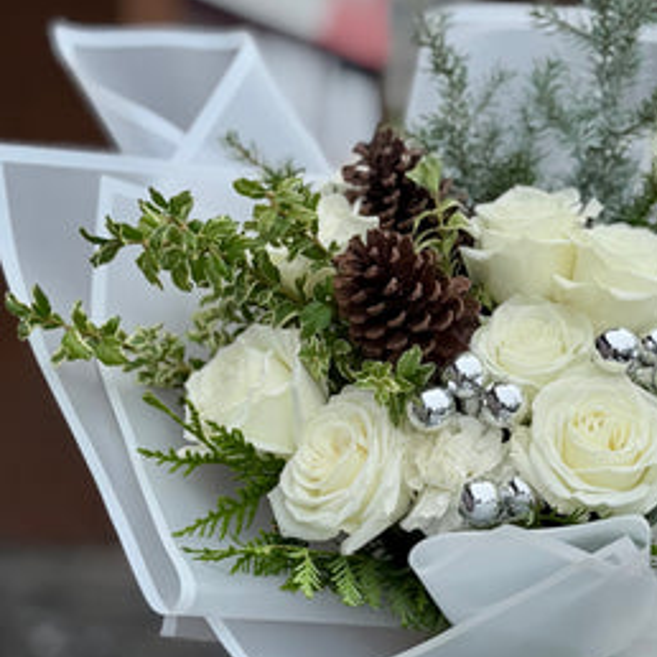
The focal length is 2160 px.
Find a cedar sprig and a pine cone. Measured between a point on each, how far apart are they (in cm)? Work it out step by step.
Cedar sprig: at (332, 576), depth ≈ 117.5 cm
Pine cone: at (403, 299), depth ≈ 112.5 cm
Gap in the image plane ≈ 15.2 cm
Depth gap = 117.5 - 112.5 = 5.0 cm
Total distance = √(gap in the image plane² + depth gap²) = √(15.2² + 5.0²) = 16.0 cm
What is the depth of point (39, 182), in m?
1.226
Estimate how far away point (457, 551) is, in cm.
111.5
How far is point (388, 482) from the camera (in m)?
1.128
